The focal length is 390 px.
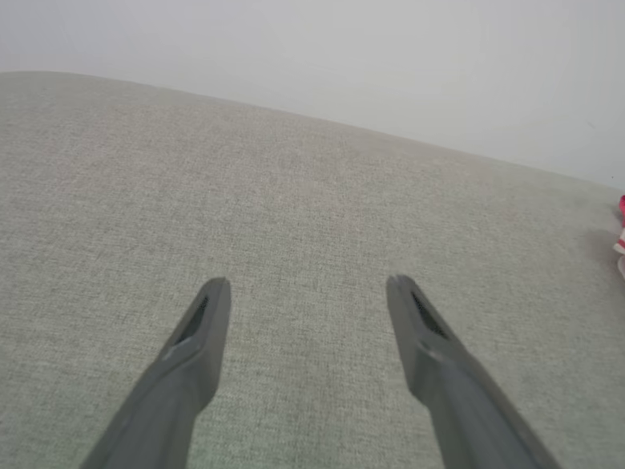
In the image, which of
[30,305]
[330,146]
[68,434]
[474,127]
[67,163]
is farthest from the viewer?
[474,127]

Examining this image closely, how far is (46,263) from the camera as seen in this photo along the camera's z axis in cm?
19.1

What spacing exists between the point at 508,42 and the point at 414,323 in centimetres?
52.9

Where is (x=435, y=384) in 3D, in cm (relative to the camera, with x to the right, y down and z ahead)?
(2.4, 3.0, 7.9)

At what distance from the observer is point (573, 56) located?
1.639 ft

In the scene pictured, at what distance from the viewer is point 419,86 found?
52.5 centimetres

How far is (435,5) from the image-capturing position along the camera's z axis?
463mm

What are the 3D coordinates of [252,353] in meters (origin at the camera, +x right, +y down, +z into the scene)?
(-0.027, 0.053, 0.174)

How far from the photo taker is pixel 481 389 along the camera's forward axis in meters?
0.071

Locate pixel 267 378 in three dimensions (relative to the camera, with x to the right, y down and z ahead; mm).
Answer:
(-19, 61, 167)

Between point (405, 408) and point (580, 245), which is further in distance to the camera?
point (580, 245)

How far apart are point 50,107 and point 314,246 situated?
10.32 inches

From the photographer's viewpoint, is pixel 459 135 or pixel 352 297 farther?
pixel 459 135

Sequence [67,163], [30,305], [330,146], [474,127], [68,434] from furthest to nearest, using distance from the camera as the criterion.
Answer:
[474,127] → [330,146] → [67,163] → [30,305] → [68,434]

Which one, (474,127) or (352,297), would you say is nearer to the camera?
(352,297)

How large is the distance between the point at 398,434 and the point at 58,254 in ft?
0.594

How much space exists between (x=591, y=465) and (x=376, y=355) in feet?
0.330

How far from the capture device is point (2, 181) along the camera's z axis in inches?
9.19

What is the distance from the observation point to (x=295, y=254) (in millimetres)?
222

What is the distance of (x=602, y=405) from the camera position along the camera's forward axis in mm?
185

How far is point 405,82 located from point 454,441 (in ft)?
1.701

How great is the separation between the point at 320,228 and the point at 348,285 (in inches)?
1.81

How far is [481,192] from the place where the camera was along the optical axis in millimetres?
323
